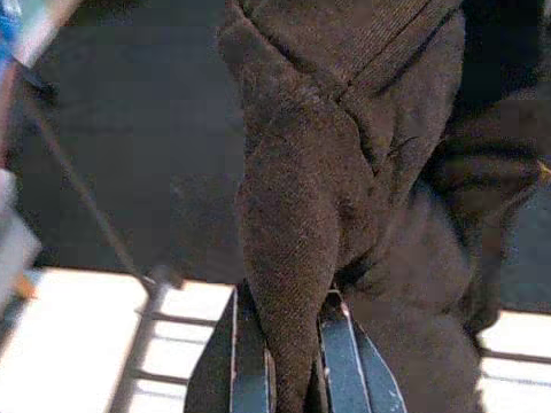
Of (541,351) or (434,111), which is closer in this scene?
(434,111)

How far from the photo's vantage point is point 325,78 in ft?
0.301

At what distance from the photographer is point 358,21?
9.6 centimetres

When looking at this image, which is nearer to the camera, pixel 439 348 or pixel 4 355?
pixel 439 348

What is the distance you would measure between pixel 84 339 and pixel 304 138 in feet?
2.848

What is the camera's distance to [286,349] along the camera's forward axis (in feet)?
0.251

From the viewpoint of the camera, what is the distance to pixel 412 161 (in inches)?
4.33

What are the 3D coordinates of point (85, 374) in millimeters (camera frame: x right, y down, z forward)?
(-337, 298, 788)

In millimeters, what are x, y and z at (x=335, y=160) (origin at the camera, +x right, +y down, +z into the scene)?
(11, -9, 88)

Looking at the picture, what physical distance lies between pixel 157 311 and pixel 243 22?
803mm

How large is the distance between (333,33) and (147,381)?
78.0 centimetres

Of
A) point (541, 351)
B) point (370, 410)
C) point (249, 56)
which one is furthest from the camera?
point (541, 351)

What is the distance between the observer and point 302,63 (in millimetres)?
93

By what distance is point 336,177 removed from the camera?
0.087 meters

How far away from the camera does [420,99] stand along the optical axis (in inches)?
4.24

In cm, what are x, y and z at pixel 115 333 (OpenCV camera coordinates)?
(-29.7, 23.5, 83.3)

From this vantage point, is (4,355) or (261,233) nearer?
(261,233)

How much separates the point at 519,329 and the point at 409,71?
0.786 metres

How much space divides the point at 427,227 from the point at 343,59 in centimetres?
6.6

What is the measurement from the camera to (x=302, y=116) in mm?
86

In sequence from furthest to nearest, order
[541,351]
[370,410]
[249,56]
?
1. [541,351]
2. [249,56]
3. [370,410]

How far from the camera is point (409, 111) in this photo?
0.347 feet
